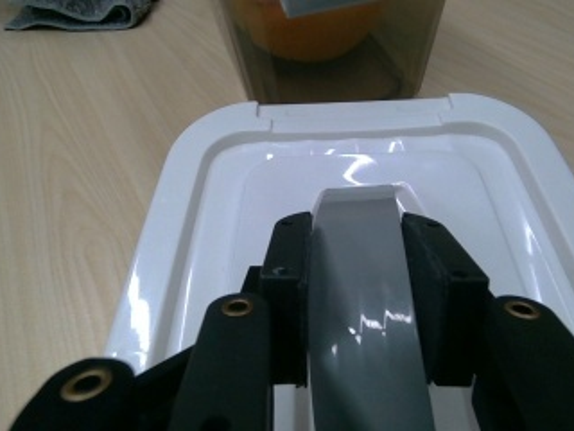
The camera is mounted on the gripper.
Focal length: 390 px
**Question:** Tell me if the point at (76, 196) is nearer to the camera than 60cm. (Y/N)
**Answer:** Y

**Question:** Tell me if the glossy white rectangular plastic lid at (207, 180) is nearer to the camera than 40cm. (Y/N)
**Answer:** Y

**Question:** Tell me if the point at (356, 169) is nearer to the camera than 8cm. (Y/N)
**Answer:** N

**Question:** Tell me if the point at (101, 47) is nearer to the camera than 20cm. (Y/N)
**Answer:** N

